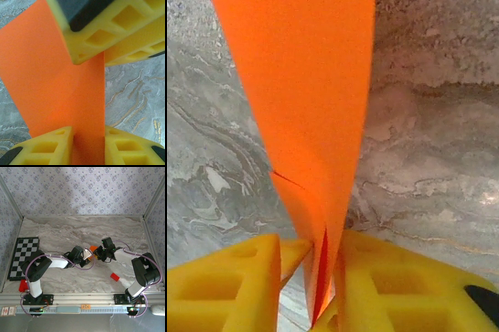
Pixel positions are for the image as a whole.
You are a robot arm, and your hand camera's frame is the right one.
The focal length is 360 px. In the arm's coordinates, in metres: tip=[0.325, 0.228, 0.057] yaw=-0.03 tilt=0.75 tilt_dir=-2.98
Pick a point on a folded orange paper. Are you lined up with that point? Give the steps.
Folded orange paper: at (302, 31)
Spot straight below the gripper: (389, 169)
Error right in the picture ≈ -0.031 m
Error up in the picture ≈ 0.042 m
Picture right, in the arm's axes = (cos(yaw), sin(yaw)) = (cos(-0.03), sin(-0.03)) = (1.000, -0.030)
Picture up, in the arm's axes = (-sin(yaw), cos(yaw)) = (0.030, 1.000)
Move = error right × picture right + error up × picture up = -0.031 × (1.000, -0.030) + 0.042 × (0.030, 1.000) = (-0.030, 0.043) m
New position = tip + move = (0.325, 0.228) + (-0.030, 0.043) = (0.295, 0.271) m
Distance to move = √((-0.030)² + 0.043²) = 0.052 m
Lined up (within 0.02 m)? 0.052 ≥ 0.02, so no
